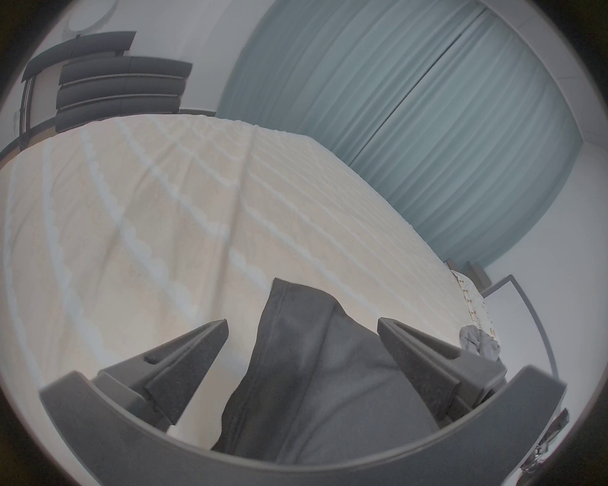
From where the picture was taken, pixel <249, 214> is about 20.7cm away.
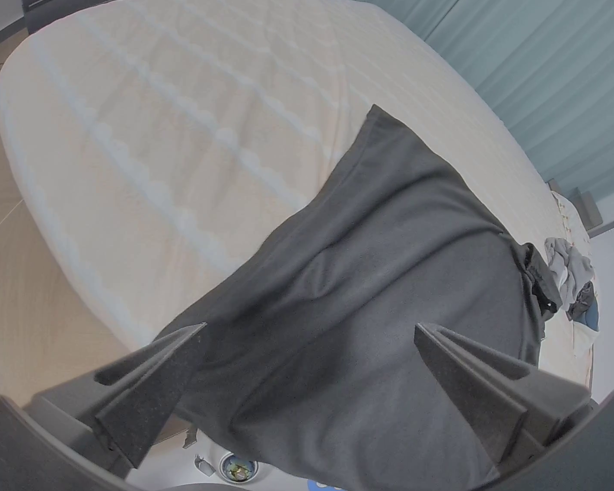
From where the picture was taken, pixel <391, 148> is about 24.8cm away.
